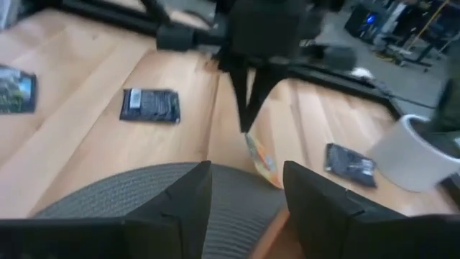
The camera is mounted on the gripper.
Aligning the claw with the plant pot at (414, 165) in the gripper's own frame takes 242 mm right and 98 mm down.
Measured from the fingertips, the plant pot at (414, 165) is 318 mm away.
